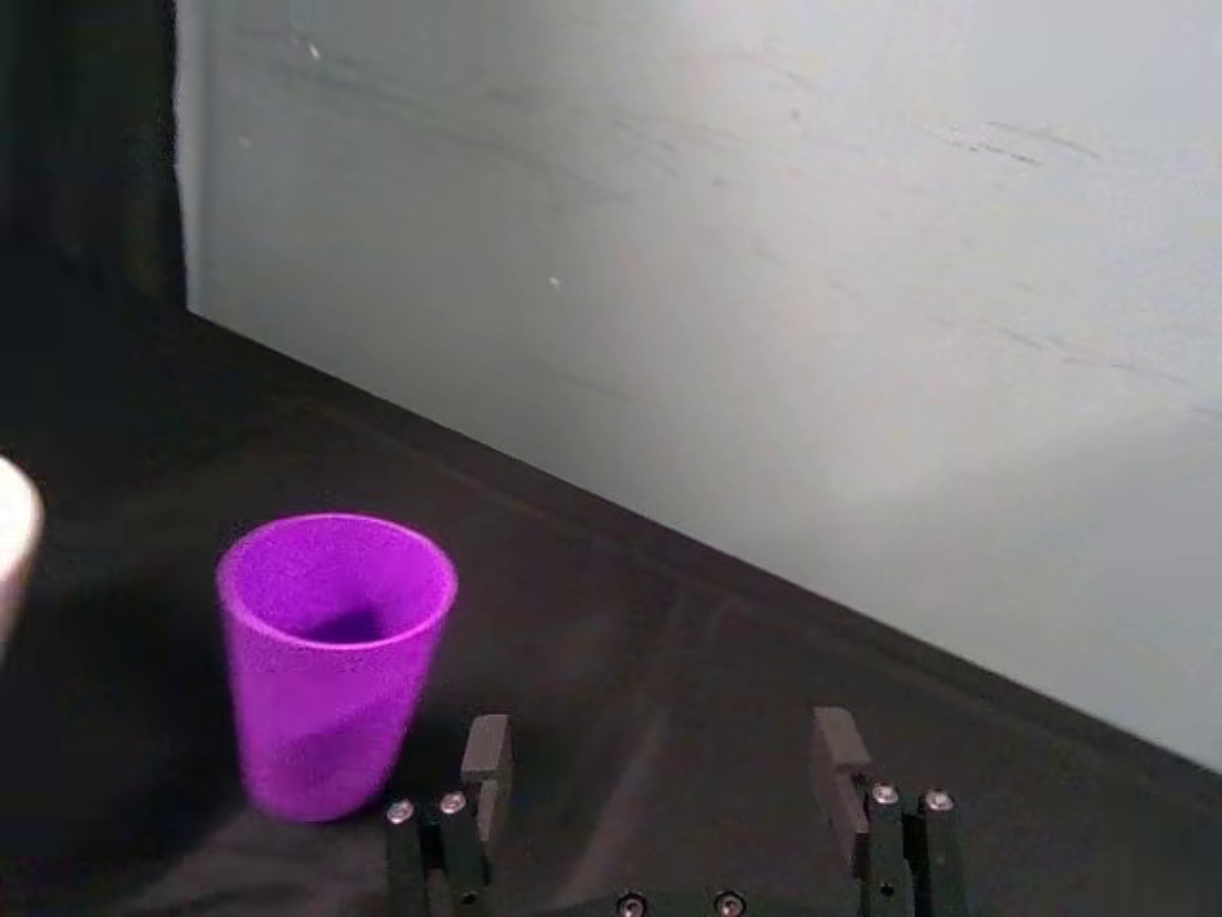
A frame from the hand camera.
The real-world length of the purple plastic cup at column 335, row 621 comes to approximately 9.7 cm.
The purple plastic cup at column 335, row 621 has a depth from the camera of 25.6 cm.
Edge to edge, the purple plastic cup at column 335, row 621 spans 5.5 cm.
